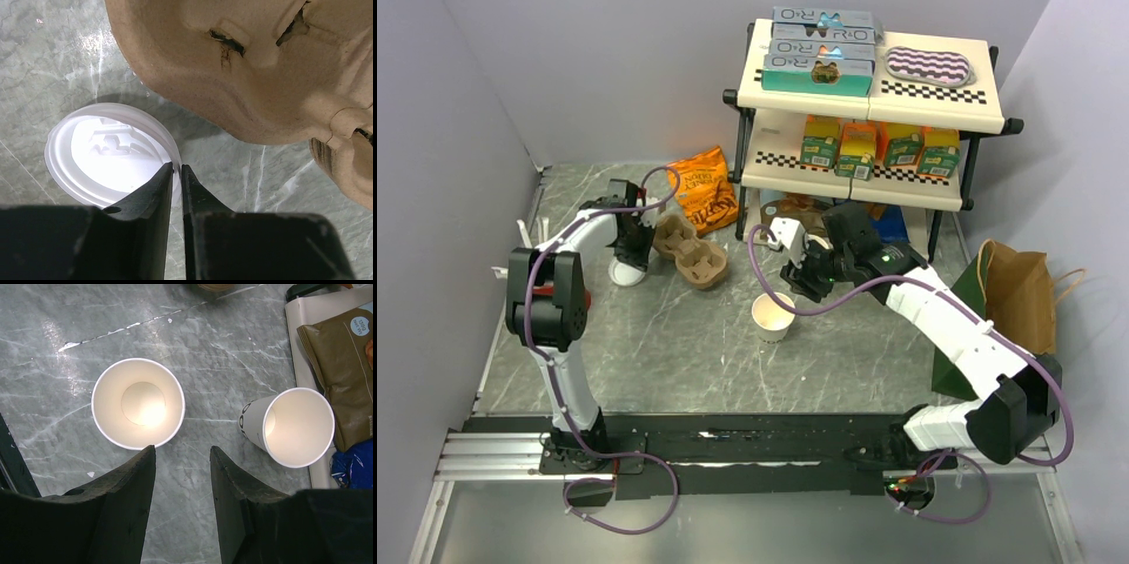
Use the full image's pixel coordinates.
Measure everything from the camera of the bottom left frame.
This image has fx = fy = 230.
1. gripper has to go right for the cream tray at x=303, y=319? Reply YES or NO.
YES.
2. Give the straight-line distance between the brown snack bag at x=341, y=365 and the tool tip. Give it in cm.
27.8
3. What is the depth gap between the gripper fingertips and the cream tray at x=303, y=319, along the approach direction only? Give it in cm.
24.1
